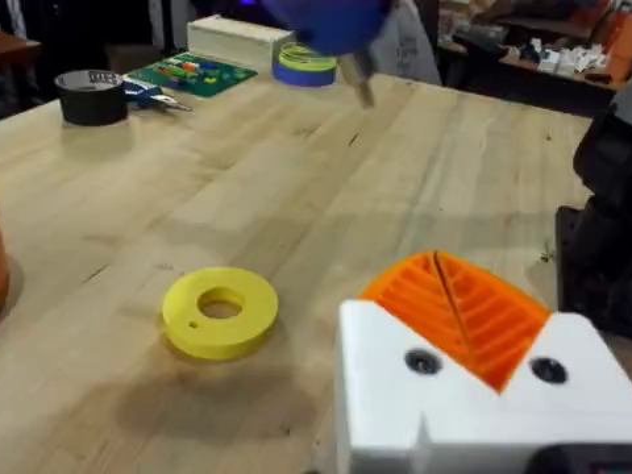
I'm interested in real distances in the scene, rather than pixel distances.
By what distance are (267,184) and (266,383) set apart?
281mm

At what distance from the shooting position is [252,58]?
90.9 cm

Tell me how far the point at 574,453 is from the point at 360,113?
2.421 ft

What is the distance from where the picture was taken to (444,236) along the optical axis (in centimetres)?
51.2

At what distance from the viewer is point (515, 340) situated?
0.125 m

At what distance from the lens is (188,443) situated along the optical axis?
295 millimetres

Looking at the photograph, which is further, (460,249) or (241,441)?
(460,249)

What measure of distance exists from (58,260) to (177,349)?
154 mm

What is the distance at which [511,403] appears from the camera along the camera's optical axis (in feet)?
0.337

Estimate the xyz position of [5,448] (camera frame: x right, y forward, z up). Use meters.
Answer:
(-0.182, 0.281, -0.124)

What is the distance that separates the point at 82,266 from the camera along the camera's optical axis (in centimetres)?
41.6

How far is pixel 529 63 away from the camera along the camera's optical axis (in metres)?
1.690

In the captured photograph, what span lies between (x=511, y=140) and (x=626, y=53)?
1.248 m

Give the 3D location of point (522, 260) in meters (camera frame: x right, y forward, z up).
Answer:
(0.211, 0.491, -0.024)

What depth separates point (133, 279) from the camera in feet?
1.340

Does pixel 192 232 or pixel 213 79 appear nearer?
pixel 192 232

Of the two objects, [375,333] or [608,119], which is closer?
[375,333]

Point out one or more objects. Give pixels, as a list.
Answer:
- ring (220, 312)
